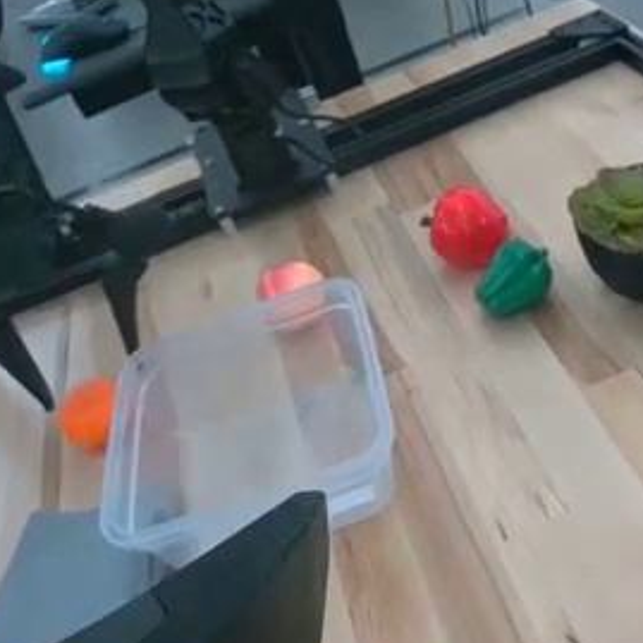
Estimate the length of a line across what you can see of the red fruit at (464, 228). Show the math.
Actual size ≈ 5.6 cm
Opposite edges: (443, 260), (487, 197)
Size in the image = √((487 - 443)² + (260 - 197)²) = 77 px
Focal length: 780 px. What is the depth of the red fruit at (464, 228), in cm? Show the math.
Depth = focal length · actual size / size in the image = 780 · 5.6 / 77 = 56.7 cm
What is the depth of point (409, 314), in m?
0.580
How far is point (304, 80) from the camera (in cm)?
92.0
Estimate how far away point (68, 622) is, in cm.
43.2
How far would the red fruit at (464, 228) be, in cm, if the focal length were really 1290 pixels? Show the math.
Depth = focal length · actual size / size in the image = 1290 · 5.6 / 77 = 93.8 cm
